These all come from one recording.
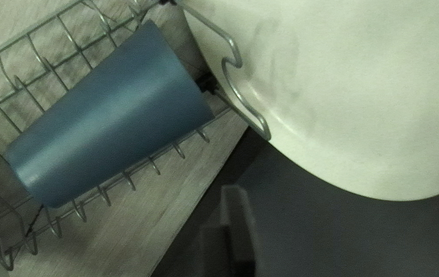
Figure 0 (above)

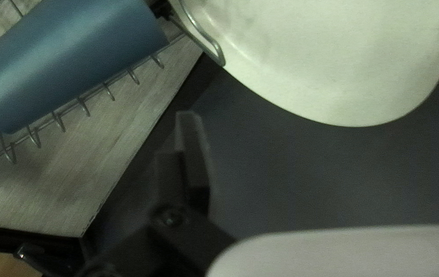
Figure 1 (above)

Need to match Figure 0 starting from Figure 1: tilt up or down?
Up.
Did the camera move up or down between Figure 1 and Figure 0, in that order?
Up.
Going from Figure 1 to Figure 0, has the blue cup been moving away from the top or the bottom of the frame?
The top.
